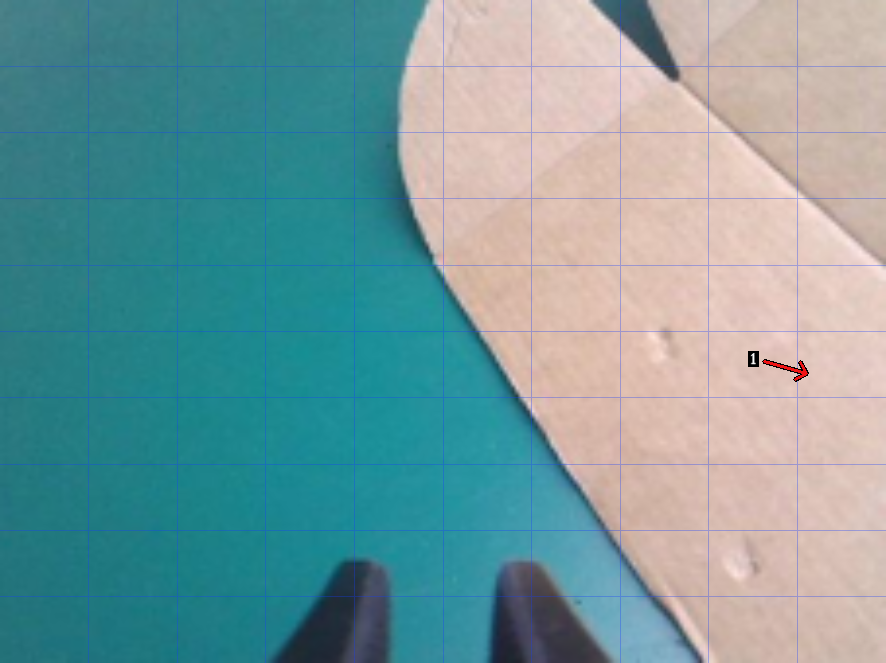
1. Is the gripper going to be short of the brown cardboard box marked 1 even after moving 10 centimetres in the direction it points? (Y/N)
Y.
